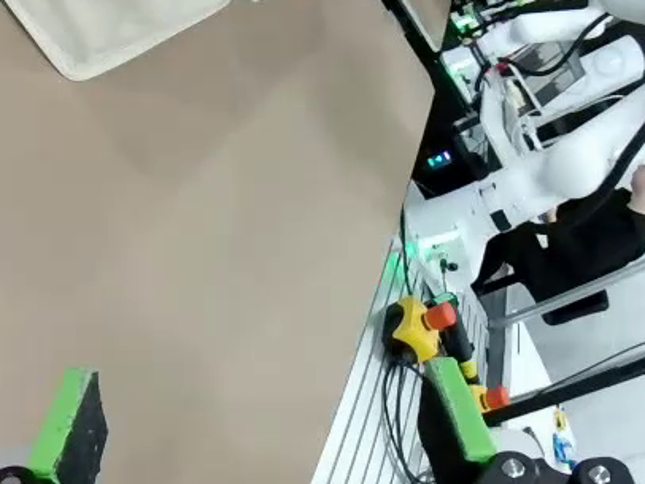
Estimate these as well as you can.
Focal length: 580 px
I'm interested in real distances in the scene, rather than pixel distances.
From point (585, 180) to point (388, 432) it is 51.9 cm.
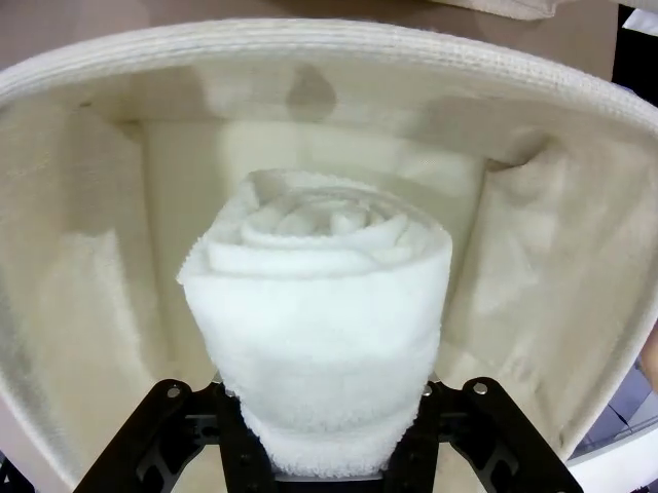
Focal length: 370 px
From point (463, 337) to point (631, 229) it is 13.4 cm.
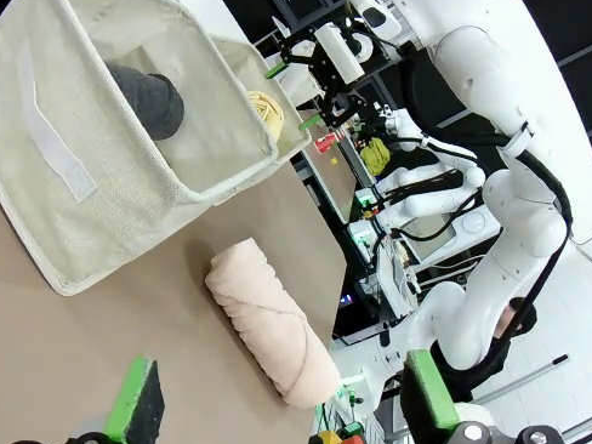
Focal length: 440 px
From point (137, 50) to point (587, 10) it is 490.2 cm.
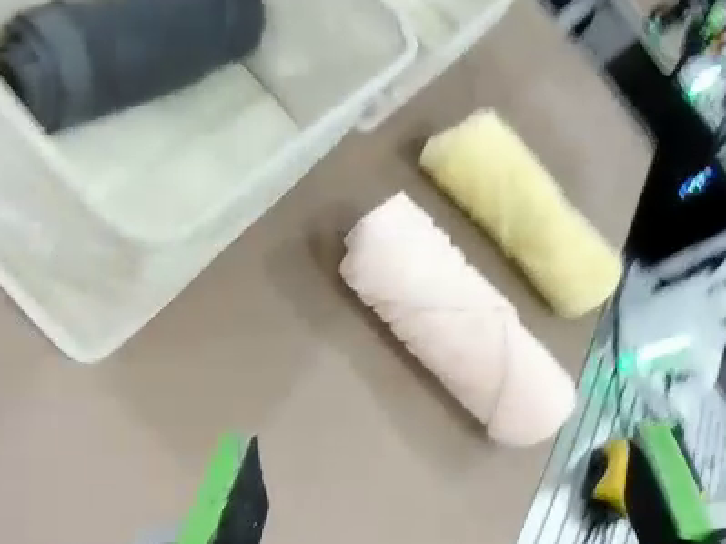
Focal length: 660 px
From point (359, 537) to point (413, 368) it is 14.1 cm.
